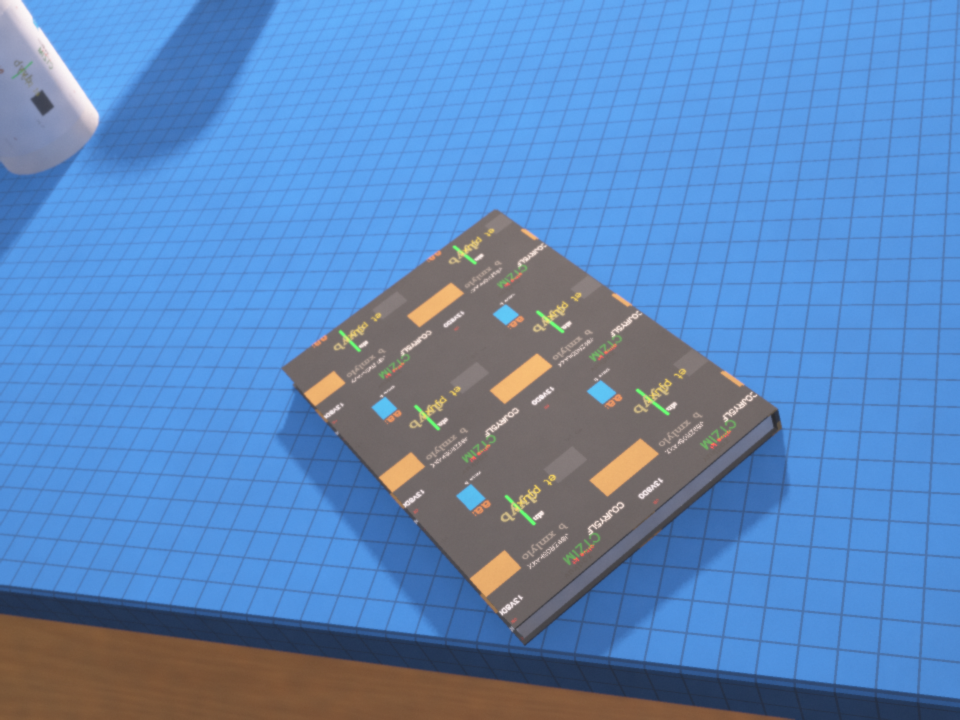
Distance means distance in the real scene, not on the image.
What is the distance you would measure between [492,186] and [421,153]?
0.058m

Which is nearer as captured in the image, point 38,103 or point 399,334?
point 399,334

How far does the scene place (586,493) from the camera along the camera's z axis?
1.443ft

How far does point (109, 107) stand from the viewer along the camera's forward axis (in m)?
0.774

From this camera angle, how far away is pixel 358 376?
51.8cm

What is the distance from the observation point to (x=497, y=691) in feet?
3.907

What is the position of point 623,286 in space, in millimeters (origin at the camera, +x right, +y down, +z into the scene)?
(63, -32, 522)

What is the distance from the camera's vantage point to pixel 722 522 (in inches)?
16.88

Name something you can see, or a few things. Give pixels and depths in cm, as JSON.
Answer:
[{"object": "book", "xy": [527, 417], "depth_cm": 47.3}]

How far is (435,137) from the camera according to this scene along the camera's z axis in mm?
638

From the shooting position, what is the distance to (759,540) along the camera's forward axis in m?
0.419

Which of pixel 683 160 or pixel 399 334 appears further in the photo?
pixel 683 160

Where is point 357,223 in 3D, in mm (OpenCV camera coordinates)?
(-63, -70, 611)

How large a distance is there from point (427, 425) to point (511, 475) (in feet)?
0.160

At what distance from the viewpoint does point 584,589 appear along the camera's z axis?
1.403 feet

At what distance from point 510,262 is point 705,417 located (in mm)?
132

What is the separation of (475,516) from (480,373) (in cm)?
7.2
